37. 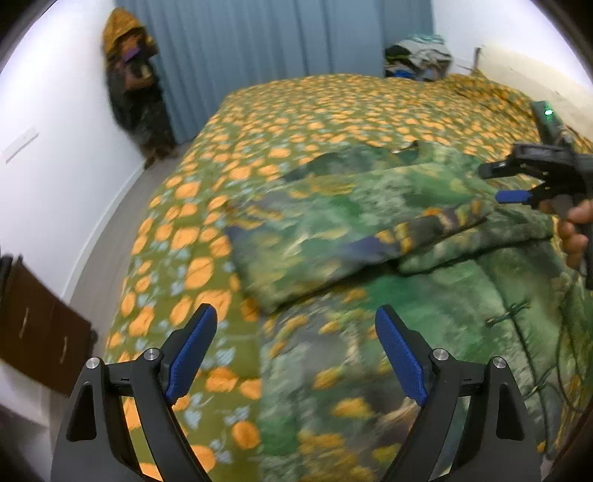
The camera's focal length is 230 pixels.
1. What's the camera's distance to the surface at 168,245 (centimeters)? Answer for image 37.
32.7 cm
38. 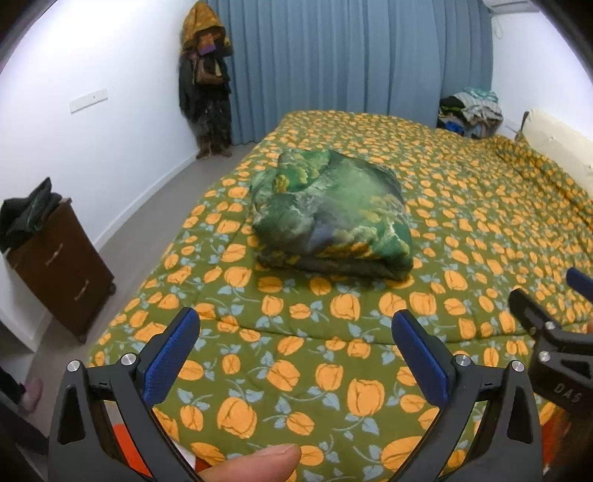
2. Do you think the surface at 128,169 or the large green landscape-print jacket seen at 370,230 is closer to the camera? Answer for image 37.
the large green landscape-print jacket seen at 370,230
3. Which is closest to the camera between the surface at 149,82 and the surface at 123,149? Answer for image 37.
the surface at 149,82
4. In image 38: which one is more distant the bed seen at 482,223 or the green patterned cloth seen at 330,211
the bed
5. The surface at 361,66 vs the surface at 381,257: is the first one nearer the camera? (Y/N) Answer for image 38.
N
